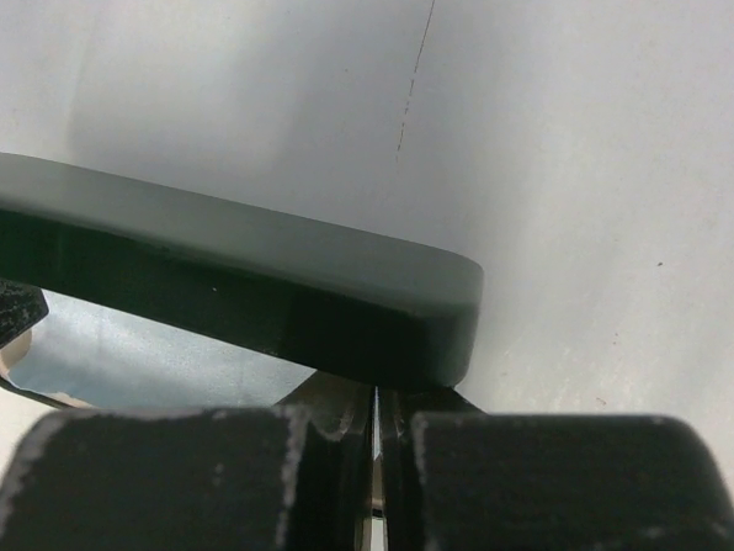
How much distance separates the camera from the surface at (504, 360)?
roughly 0.149 m
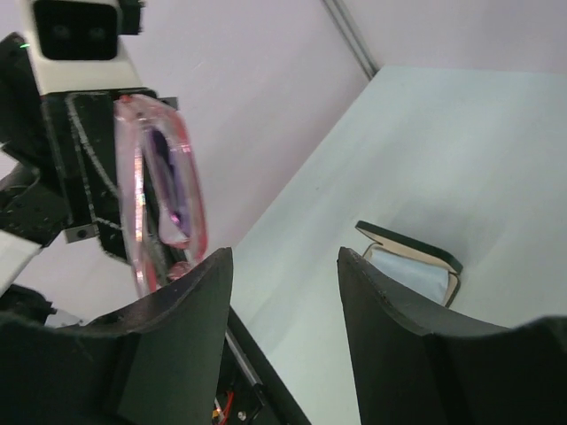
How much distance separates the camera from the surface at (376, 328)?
roughly 0.086 m
